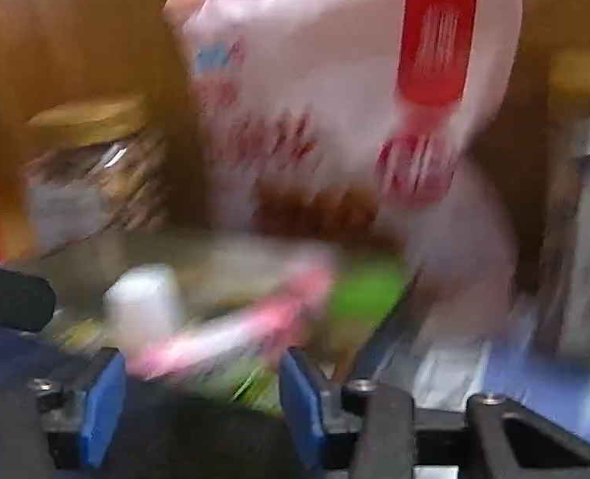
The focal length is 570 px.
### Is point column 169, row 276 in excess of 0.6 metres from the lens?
No

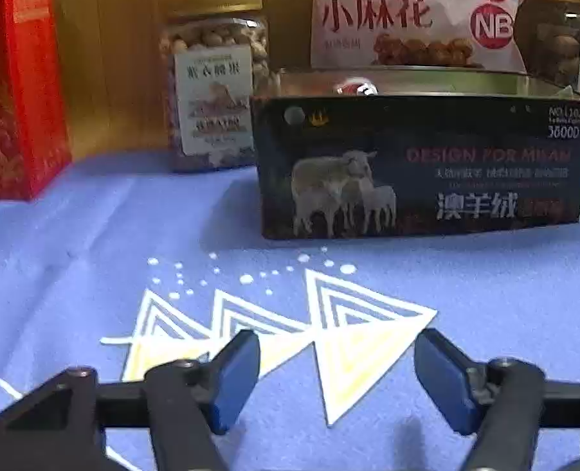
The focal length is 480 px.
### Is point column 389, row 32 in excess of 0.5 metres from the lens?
No

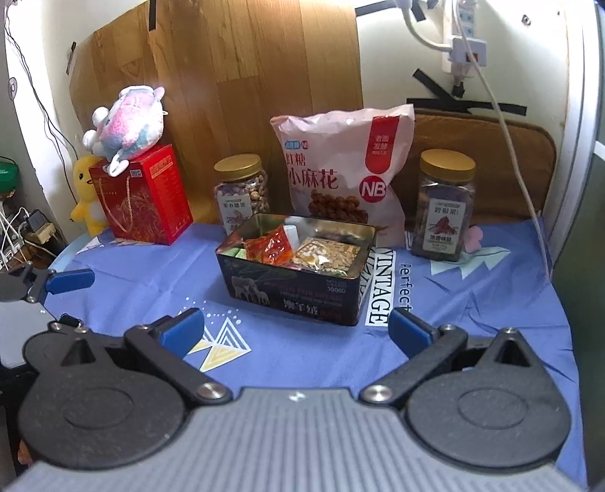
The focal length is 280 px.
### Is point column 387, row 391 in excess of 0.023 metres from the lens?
Yes

